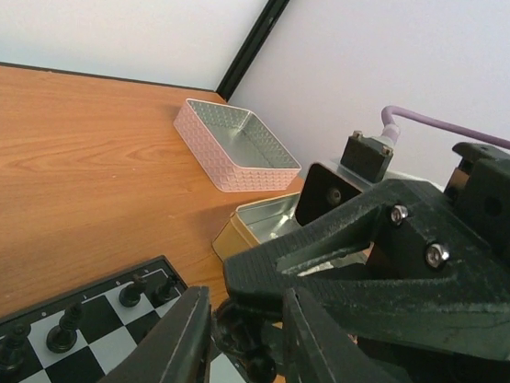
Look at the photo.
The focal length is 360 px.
How far ahead, along the approach direction, is the small black pawn @ x=62, y=337 from the gripper fingers? Report lengths in cm. Digits only.
Answer: 10
Which way should the end effector shift to line up with the small black pawn @ x=62, y=337, left or right?
Answer: left
In the end effector's frame, what's the up/down move from the current aim to the small black pawn @ x=62, y=337? Report lengths in cm. Digits only. Use signs: + is down.
Answer: 13
